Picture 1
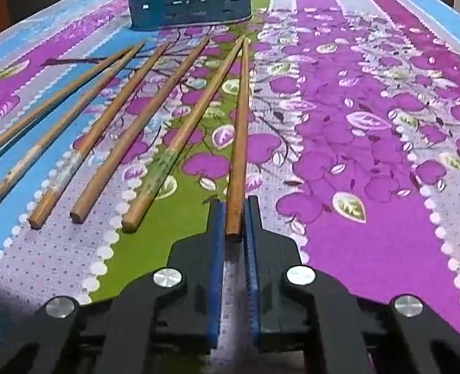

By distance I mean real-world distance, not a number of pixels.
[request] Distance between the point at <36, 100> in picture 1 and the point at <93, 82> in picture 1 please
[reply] 0.055 m
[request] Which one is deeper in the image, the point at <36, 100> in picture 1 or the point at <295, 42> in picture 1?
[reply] The point at <295, 42> in picture 1
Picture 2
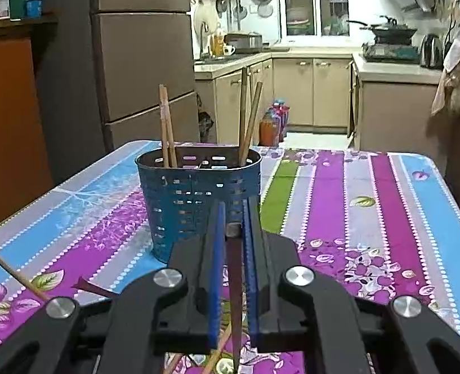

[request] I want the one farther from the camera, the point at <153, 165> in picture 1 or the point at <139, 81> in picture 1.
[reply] The point at <139, 81> in picture 1
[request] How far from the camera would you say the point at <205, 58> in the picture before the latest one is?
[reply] 0.287 m
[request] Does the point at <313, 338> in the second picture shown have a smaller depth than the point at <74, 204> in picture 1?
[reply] Yes
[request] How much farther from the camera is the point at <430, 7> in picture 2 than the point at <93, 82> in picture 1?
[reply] 1.498 m
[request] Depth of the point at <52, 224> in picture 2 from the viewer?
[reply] 0.549 m
